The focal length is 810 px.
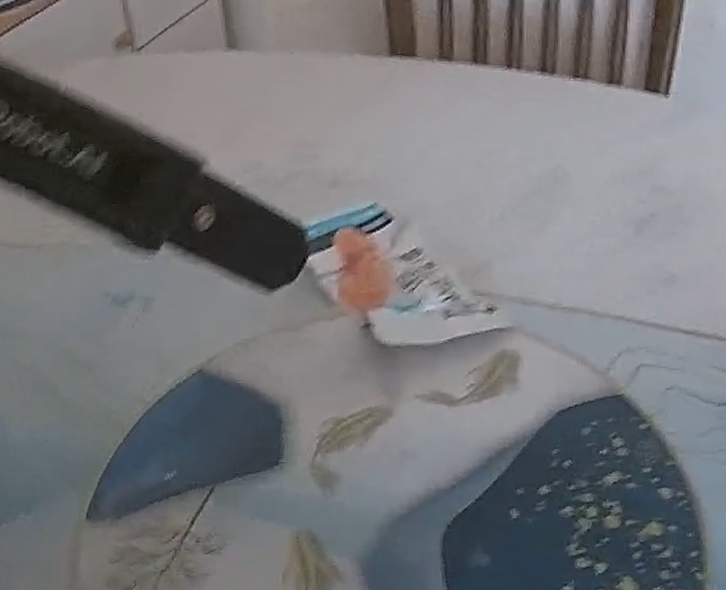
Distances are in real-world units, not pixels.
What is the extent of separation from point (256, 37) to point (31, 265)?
1.010 m

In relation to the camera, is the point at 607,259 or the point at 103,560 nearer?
the point at 103,560

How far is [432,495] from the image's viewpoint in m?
0.306

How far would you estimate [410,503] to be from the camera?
30.2 cm

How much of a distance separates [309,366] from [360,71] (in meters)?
0.351

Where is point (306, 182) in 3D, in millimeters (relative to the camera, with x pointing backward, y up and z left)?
(-501, 71, 34)

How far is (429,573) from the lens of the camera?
0.277 meters

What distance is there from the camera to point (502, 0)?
47.04 inches

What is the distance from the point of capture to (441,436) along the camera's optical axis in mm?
330

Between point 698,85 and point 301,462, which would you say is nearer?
point 301,462

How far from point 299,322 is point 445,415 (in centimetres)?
9.2

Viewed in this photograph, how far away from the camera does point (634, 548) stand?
11.07 inches

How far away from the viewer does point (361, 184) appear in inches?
19.48

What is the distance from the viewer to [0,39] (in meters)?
0.797

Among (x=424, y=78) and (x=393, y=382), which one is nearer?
(x=393, y=382)

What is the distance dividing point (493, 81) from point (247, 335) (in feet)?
1.103

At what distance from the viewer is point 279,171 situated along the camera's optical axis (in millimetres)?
513

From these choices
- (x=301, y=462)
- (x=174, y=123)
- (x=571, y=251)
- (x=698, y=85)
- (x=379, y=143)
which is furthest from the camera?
(x=698, y=85)

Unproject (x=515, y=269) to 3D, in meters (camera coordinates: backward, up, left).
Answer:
(-0.420, 0.015, -0.079)

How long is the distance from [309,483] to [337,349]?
80mm

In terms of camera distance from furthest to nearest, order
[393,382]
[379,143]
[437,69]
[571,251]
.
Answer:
[437,69] > [379,143] > [571,251] > [393,382]

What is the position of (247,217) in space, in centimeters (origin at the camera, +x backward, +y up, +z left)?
(-19.7, 1.9, 2.8)

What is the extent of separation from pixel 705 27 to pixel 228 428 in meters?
1.104
